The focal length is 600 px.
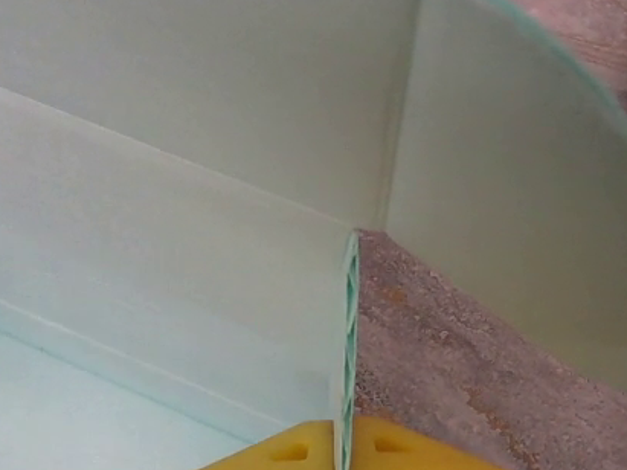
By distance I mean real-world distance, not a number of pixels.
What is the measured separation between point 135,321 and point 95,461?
0.073 metres

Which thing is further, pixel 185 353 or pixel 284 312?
pixel 185 353

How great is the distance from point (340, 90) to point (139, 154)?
0.040m

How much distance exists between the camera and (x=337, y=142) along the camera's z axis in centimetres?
7.0

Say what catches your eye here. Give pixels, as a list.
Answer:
- paper box (119, 87)

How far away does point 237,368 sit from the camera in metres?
0.146

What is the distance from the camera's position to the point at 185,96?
75 mm

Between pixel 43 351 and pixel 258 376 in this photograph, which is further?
pixel 43 351

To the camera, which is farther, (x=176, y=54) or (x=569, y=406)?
(x=569, y=406)

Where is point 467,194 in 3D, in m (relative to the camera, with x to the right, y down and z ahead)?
(0.017, -0.005, 0.067)

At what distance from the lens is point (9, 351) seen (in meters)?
0.213

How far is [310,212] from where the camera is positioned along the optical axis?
83mm

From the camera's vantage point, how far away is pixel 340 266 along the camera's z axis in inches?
3.54

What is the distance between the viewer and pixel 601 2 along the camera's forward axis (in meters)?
0.338

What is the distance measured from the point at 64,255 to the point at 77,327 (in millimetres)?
46

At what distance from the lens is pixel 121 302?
0.477ft

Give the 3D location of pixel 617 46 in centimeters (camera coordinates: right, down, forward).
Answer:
(16.6, -10.3, 31.7)

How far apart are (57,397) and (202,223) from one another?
0.456 ft
